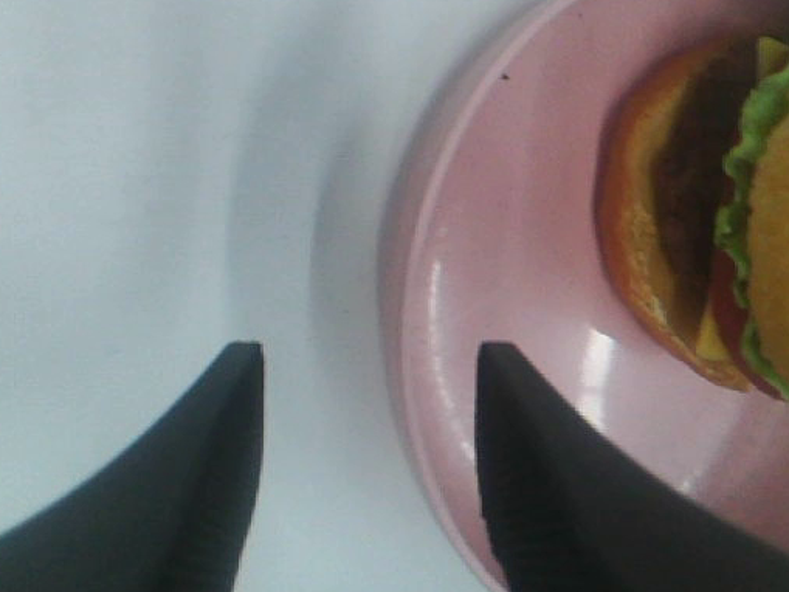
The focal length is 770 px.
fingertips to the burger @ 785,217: Right 9.6 centimeters, up 0.3 centimeters, forward 6.3 centimeters.
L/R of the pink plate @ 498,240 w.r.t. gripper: Right.
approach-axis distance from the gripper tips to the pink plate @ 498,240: 10.6 centimeters.
